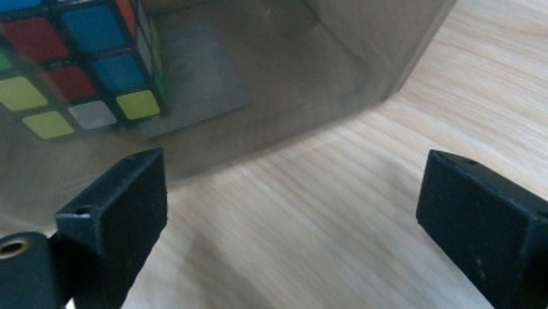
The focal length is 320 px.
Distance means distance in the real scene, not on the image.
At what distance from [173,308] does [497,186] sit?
0.321 feet

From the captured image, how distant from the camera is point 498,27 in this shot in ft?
0.59

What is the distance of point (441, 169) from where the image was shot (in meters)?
0.08

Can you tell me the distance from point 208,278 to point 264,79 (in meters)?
0.07

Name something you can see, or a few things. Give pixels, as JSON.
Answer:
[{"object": "multicoloured puzzle cube", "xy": [60, 43]}]

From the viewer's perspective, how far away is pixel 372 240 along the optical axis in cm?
11.5

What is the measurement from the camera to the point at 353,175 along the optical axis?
130 millimetres

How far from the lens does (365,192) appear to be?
0.411 ft

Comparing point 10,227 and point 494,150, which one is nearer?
point 10,227

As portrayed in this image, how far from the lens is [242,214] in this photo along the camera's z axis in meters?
0.12

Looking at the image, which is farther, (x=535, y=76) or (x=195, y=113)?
(x=535, y=76)

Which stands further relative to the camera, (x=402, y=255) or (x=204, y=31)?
(x=402, y=255)

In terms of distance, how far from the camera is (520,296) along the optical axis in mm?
66

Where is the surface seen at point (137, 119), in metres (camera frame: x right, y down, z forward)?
(-0.041, -0.011, 0.093)

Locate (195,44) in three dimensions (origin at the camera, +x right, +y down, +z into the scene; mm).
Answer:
(-20, -28, 81)

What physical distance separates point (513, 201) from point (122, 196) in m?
0.08

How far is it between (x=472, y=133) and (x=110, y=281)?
146mm

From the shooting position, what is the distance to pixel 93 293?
0.06 meters
